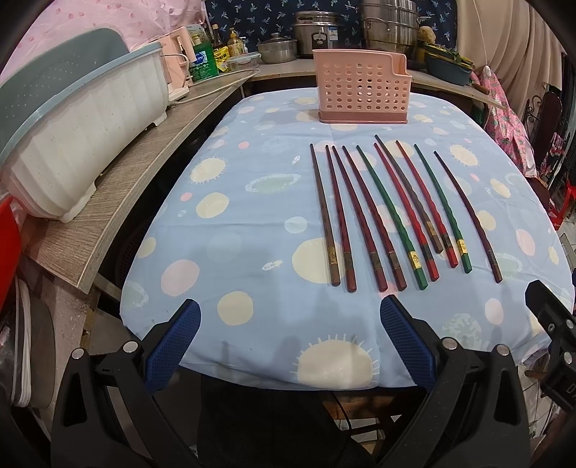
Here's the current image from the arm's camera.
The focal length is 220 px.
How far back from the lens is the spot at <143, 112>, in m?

0.310 m

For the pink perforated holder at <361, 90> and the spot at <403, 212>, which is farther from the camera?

the pink perforated holder at <361, 90>

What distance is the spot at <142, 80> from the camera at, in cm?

27.0 cm

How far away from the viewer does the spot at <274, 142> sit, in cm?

36.3 cm

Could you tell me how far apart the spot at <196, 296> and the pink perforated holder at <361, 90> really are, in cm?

41.1 cm

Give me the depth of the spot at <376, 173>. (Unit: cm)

28.0 cm

